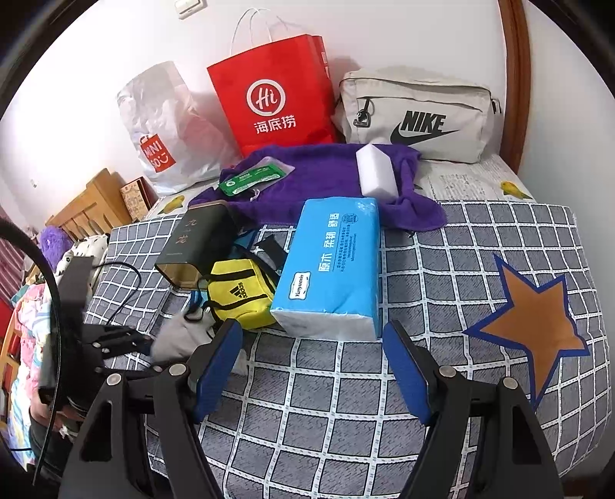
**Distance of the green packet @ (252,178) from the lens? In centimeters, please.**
I'd say 42.6 centimeters.

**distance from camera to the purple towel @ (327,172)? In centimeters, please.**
I'd estimate 42.2 centimeters.

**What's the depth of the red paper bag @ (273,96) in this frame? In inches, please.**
It's roughly 15.3 inches from the lens.

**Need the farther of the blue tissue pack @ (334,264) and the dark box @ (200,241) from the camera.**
I think the dark box.

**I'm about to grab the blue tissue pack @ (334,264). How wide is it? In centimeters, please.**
Best guess: 8.7 centimeters.

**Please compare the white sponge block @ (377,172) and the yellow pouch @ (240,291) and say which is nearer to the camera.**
Closer: the yellow pouch

